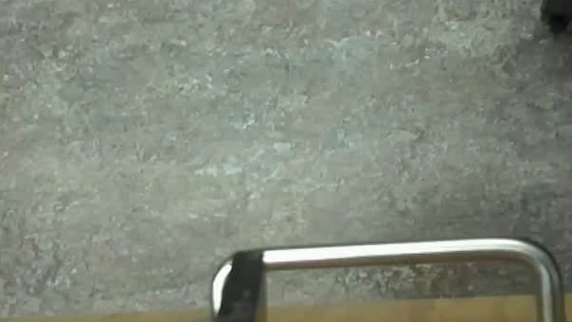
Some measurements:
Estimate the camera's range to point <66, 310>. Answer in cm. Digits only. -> 105.2
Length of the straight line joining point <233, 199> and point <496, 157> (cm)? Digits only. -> 36.6
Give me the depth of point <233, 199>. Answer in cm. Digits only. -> 98.6
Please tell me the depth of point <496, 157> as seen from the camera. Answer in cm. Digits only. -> 90.8
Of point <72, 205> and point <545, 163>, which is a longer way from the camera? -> point <72, 205>
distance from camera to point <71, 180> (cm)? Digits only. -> 104.9
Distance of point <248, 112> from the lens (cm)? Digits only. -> 98.3
